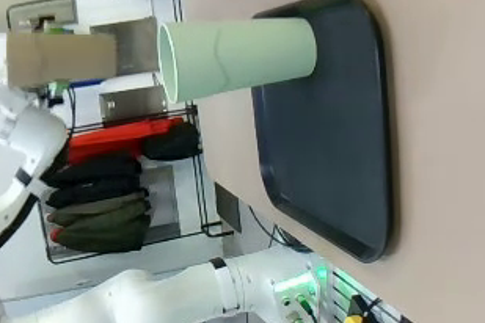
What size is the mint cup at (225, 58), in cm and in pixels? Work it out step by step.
Actual size: about 17.0 cm
Edge pixels: (160, 64), (315, 50)
Size in pixels = sqrt((315 - 160)^2 + (64 - 50)^2) = 156 px
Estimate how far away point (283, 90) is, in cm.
69.9
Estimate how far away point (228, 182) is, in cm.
104.8
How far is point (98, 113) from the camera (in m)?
4.240
